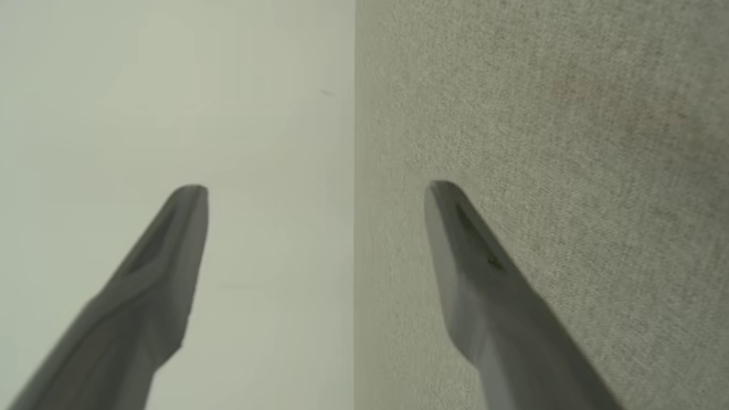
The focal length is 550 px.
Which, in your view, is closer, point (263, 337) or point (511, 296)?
point (511, 296)

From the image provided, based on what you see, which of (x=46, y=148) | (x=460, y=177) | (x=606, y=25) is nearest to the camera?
(x=606, y=25)

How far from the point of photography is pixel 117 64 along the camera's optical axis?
562 mm

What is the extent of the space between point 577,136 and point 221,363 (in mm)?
723

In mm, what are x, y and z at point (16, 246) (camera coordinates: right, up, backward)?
(-425, -51, -636)

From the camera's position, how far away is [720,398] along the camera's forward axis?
4.95 inches

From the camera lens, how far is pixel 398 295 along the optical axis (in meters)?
0.334

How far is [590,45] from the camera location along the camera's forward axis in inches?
5.84

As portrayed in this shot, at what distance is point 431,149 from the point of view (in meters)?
0.258

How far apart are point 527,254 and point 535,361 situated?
0.121m

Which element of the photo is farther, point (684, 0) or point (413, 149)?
point (413, 149)

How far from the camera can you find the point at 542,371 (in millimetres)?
73

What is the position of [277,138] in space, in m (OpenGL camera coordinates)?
(-0.103, 0.080, -0.637)

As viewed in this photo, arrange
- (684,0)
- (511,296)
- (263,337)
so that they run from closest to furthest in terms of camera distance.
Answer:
(511,296), (684,0), (263,337)

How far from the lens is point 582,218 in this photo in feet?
0.529

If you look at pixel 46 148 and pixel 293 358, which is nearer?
pixel 46 148

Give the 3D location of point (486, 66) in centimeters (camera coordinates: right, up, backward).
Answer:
(4.5, 5.1, -20.0)

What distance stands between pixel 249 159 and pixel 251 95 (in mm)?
79

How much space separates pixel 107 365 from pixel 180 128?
57.5 cm

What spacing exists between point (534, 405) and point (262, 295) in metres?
0.695

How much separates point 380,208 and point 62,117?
0.423 m

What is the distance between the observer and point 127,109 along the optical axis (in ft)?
1.921

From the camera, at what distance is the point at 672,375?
0.455ft
